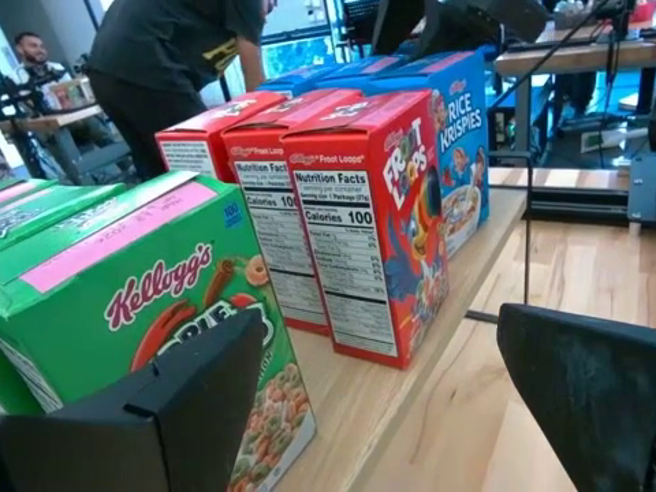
What distance is the green cereal box @ (x=101, y=293) from the camera at, in centimeters?
Answer: 11.7 centimeters
What distance is the red cereal box @ (x=189, y=141) from the camera at, in centimeters?
Answer: 23.4 centimeters
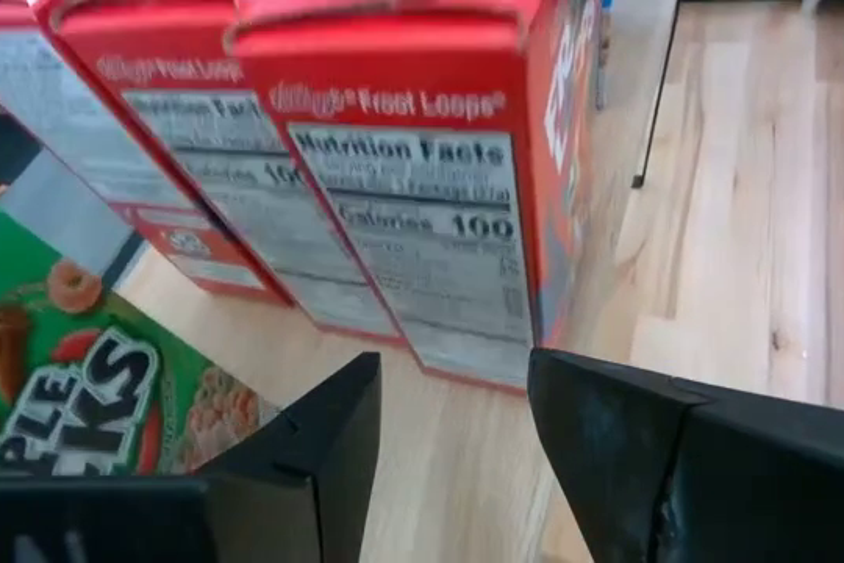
What distance is the green cereal box @ (x=55, y=388) from the camera at, in centimeters?
Answer: 9.8 centimeters
What distance is the red cereal box @ (x=146, y=46) from the camera at, in centimeters?
Answer: 8.5 centimeters
